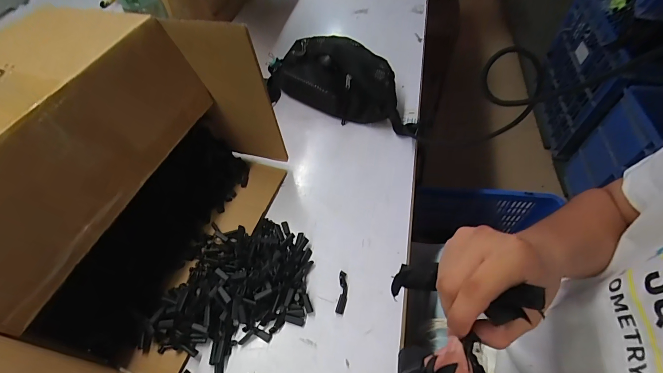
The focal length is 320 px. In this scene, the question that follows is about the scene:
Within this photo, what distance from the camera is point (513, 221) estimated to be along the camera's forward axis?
1135mm

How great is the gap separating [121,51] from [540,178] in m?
1.986

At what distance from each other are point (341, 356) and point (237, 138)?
1.165 ft

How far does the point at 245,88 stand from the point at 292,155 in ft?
0.522

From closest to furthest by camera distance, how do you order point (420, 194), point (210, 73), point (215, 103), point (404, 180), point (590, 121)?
point (210, 73)
point (215, 103)
point (404, 180)
point (420, 194)
point (590, 121)

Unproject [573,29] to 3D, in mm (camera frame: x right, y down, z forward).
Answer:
(1152, -750, 1514)

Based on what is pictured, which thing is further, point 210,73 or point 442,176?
point 442,176

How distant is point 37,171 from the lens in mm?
287

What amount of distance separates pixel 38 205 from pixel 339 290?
1.078 ft

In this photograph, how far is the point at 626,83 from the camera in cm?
112.2

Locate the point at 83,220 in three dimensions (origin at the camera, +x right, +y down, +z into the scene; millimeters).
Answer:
(-251, 34, 321)

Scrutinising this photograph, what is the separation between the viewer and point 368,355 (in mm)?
371

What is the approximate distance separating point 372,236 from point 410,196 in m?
0.091

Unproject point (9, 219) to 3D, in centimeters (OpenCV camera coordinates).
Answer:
(-27.6, 2.8, 27.2)

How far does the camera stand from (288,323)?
0.400m

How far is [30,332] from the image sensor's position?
0.349 meters

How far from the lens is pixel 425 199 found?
3.512 feet

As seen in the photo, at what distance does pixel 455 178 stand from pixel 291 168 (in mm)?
1494

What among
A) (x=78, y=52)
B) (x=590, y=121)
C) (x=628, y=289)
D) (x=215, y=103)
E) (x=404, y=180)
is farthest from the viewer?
(x=590, y=121)

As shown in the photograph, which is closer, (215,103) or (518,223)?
(215,103)

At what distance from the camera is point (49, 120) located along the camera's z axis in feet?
0.972

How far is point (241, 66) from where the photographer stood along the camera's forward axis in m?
0.392

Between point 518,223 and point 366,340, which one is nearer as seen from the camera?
point 366,340
